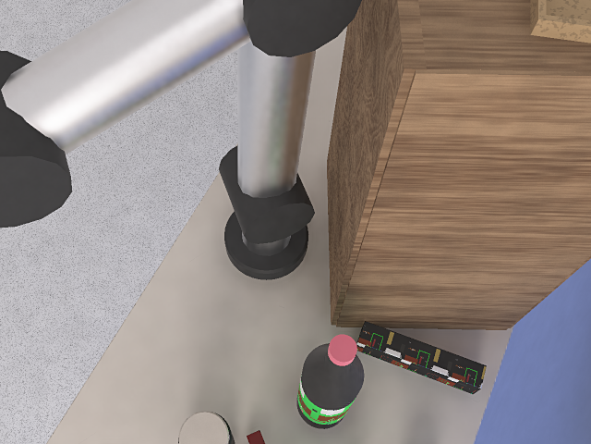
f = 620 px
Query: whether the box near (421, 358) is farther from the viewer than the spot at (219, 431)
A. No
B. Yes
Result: B
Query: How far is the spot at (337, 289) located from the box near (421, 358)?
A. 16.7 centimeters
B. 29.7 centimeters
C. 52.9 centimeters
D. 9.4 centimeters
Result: A
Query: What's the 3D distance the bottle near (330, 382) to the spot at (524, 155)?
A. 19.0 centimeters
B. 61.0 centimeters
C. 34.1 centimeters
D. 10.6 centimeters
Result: C
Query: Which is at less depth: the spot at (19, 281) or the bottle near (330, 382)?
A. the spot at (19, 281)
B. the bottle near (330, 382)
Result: B
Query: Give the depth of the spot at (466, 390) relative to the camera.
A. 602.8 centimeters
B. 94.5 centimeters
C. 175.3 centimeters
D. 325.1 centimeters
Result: B
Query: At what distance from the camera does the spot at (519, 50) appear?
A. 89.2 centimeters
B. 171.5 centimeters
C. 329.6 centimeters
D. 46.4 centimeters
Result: D
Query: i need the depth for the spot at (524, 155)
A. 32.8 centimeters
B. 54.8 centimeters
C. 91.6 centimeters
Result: B
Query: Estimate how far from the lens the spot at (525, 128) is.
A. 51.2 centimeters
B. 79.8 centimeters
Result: A
